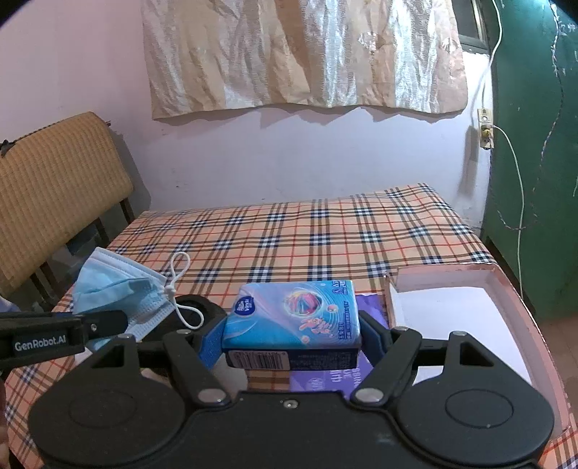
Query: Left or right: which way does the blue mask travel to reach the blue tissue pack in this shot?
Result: right
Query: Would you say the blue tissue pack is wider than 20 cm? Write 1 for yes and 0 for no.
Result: 0
